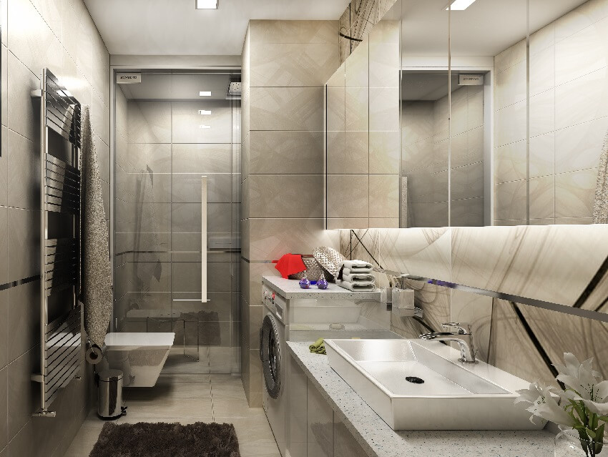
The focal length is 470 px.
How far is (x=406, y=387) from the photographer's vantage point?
5.26ft

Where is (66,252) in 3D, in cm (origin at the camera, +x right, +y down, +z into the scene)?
(-124, 12, 247)

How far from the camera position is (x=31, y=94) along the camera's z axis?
2.15m

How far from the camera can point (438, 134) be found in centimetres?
186

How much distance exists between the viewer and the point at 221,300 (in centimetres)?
422

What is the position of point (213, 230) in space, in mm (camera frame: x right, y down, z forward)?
(-802, 19, 4195)

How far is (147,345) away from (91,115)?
1695 millimetres

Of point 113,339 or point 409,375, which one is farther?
point 113,339

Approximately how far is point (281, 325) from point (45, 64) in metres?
1.82

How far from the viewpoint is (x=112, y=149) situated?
402 cm

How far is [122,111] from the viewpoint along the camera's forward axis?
4.09 metres

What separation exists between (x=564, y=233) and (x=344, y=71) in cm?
211

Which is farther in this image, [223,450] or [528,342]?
[223,450]

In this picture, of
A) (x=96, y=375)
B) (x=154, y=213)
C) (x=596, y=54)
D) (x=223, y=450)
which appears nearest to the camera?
(x=596, y=54)

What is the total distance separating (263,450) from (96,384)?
1.49 m

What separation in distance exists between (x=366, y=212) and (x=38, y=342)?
5.83 feet

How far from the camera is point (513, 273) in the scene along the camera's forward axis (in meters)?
1.42

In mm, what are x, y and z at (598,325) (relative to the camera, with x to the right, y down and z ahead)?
(685, 225, 1101)

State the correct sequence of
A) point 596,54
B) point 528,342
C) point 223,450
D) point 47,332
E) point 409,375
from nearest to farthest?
point 596,54 < point 528,342 < point 409,375 < point 47,332 < point 223,450

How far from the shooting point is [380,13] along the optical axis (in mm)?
2531

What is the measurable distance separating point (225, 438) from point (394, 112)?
2.19m

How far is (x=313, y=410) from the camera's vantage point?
74.9 inches

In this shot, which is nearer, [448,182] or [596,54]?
[596,54]
